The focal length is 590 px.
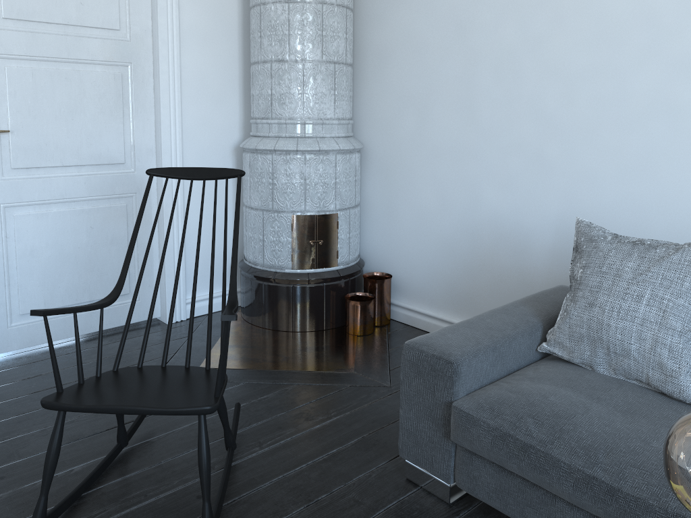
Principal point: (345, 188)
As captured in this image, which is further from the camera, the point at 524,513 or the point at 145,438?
the point at 145,438

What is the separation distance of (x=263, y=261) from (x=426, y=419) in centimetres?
169

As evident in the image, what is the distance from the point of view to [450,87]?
10.3 feet

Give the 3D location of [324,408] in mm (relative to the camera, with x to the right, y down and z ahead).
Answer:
(-89, 918, 2477)

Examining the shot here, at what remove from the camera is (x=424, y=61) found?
3260 mm

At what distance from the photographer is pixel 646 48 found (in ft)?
7.89

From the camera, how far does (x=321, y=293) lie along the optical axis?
11.0ft

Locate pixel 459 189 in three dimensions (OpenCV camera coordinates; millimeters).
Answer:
(606, 5, 3147)

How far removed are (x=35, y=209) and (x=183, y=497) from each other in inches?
69.4

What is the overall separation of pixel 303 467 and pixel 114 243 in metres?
1.79

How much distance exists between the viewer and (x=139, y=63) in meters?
3.28

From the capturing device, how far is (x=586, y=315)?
1.94 meters

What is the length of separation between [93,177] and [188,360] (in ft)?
4.87

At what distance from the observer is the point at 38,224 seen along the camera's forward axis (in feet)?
9.87

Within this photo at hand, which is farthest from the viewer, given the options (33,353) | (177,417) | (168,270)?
(168,270)

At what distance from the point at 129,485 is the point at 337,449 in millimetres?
714

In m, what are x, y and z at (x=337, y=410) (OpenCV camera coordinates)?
(-0.03, 0.92, 2.46)

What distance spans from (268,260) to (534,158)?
154cm

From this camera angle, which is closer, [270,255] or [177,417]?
[177,417]

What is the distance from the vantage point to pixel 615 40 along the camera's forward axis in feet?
8.18

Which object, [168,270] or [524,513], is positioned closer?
[524,513]

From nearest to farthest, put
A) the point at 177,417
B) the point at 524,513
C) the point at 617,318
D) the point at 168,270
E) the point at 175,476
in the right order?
the point at 524,513
the point at 617,318
the point at 175,476
the point at 177,417
the point at 168,270

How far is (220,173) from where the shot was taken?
2333mm
